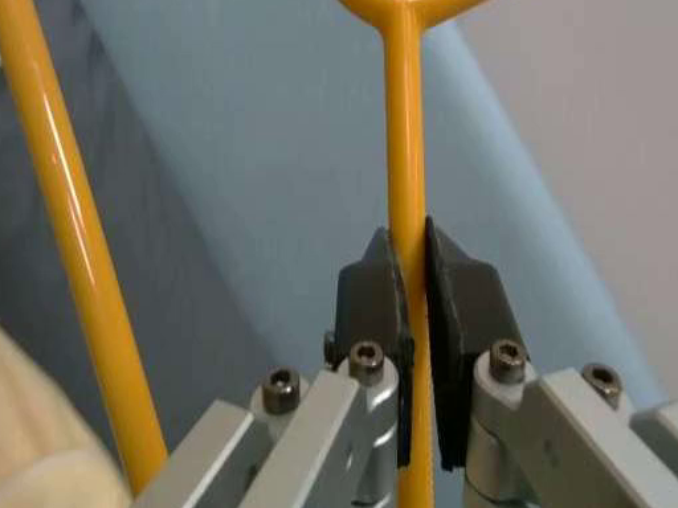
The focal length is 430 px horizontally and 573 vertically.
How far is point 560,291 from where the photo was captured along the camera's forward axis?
46.7cm

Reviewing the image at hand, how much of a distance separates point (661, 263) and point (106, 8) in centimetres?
82.1

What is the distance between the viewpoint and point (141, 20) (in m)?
0.624

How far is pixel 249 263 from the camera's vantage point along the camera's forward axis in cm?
60.9

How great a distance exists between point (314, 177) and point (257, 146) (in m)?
0.088

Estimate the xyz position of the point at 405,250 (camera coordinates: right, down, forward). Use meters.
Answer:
(0.024, -0.001, 0.150)

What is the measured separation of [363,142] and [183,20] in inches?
11.26

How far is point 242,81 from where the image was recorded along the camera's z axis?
58.0 centimetres

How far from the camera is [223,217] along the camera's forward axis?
0.616m

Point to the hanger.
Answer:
[404, 101]

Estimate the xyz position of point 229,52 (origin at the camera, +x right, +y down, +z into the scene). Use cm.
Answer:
(-14.4, -20.1, 58.2)

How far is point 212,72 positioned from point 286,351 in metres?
0.302

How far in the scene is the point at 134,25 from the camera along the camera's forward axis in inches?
24.73

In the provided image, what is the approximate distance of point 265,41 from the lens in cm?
56.1

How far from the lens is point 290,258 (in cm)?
58.7
